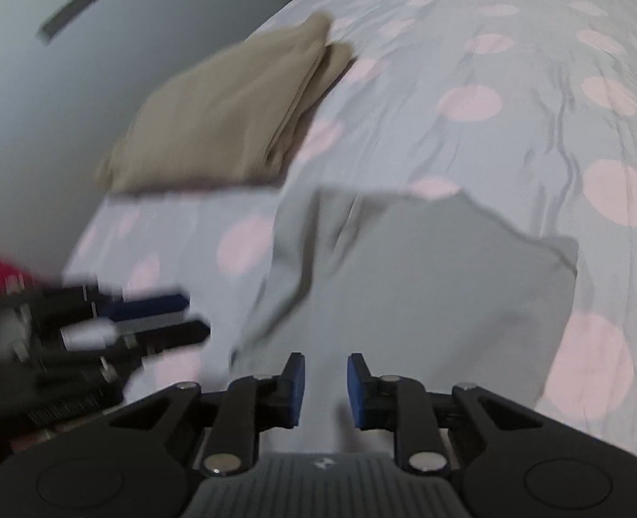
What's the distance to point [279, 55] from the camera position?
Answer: 436 millimetres.
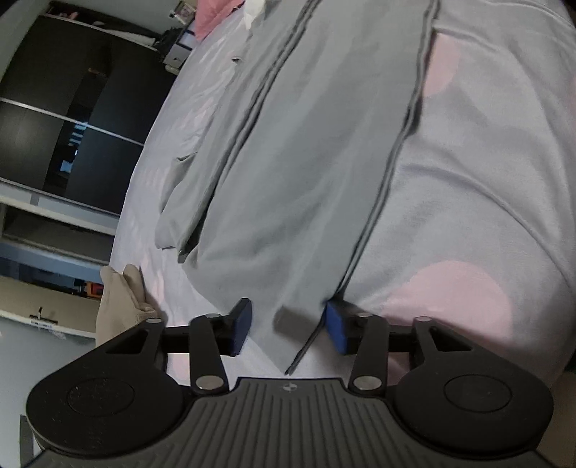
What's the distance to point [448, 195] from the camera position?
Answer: 112 millimetres.
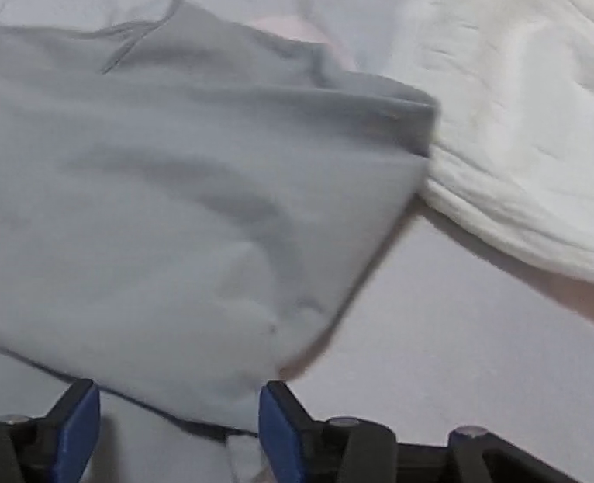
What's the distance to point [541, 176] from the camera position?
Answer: 242 millimetres.
